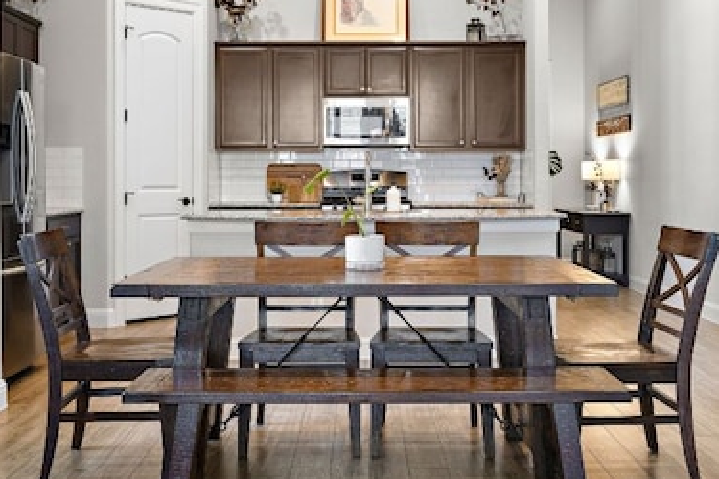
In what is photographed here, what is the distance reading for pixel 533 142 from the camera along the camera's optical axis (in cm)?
744

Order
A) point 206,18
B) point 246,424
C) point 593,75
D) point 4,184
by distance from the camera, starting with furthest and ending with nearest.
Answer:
point 593,75
point 206,18
point 4,184
point 246,424

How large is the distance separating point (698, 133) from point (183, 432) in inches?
216

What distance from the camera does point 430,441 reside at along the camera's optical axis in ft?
12.6

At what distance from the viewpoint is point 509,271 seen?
323cm

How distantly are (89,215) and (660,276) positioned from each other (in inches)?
179

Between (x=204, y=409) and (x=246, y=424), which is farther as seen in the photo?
(x=246, y=424)

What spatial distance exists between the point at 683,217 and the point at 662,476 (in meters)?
4.55

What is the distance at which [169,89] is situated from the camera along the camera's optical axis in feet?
23.6

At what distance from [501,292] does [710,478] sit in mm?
1198

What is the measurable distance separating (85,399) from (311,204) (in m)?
4.39

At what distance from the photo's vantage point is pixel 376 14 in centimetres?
789

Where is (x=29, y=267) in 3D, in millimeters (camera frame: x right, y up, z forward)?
(-1090, -90, 3130)

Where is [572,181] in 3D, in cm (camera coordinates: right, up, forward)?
(244, 67, 1067)

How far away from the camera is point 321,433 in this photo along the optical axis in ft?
13.1

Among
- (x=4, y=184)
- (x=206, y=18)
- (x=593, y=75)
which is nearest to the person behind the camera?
(x=4, y=184)

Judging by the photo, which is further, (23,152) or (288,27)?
(288,27)

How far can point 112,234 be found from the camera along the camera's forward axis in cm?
685

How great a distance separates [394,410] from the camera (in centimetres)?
435

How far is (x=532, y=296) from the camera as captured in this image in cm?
290

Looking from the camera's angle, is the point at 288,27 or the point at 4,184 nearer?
the point at 4,184

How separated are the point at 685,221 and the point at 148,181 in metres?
4.25

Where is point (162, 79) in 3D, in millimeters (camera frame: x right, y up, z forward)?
(-1515, 1229, 7146)
